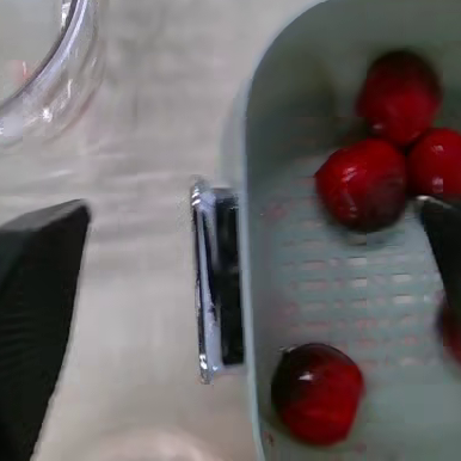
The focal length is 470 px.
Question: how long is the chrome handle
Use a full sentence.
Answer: From one end to the other, the chrome handle is roughly 4.0 centimetres.

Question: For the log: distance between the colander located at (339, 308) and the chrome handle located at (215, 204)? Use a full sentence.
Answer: The 3D distance between the colander located at (339, 308) and the chrome handle located at (215, 204) comes to 8.4 centimetres.

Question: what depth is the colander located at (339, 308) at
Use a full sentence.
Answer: The z-distance from the camera to the colander located at (339, 308) is 16.3 centimetres.

